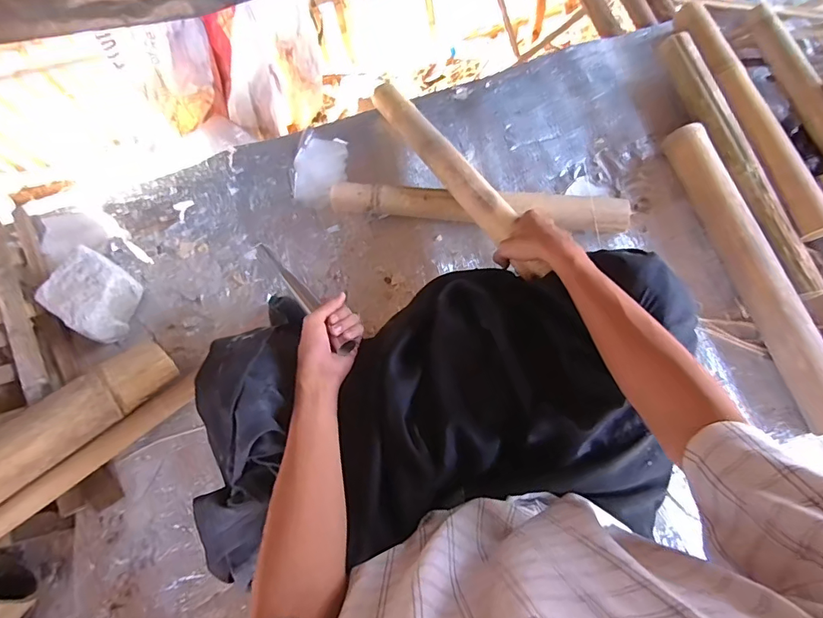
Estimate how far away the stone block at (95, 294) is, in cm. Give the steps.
Edges: (53, 271), (129, 331)
True size ≈ 16.5 cm
Size in pixels = √((129 − 53)² + (331 − 271)²) = 97 px
Focal length ≈ 460 px
Depth = focal length × true size / size in pixels = 460 × 16.5 / 97 = 78.2 cm
